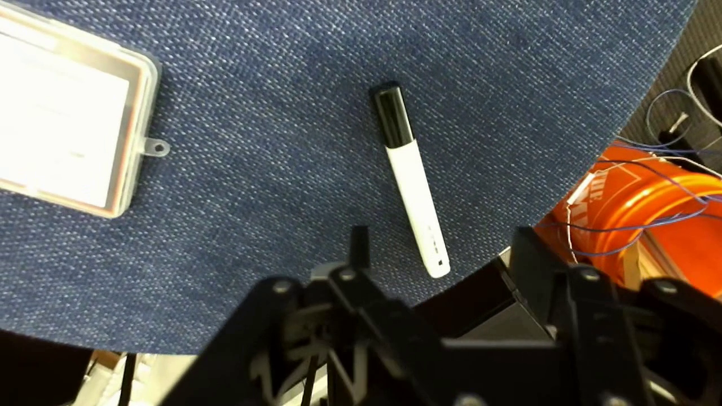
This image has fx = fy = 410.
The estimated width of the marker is 2 centimeters.
